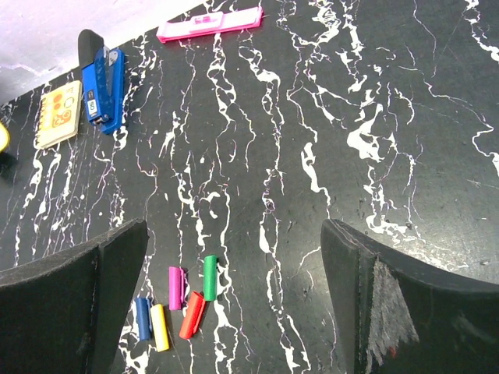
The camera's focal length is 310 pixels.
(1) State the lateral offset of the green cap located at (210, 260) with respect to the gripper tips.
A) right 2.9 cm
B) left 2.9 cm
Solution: B
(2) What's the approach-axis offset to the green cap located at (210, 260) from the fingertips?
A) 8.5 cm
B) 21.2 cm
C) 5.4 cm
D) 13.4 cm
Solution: C
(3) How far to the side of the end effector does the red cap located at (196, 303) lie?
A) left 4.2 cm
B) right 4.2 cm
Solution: A
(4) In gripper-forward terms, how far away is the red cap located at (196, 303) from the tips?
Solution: 1.9 cm
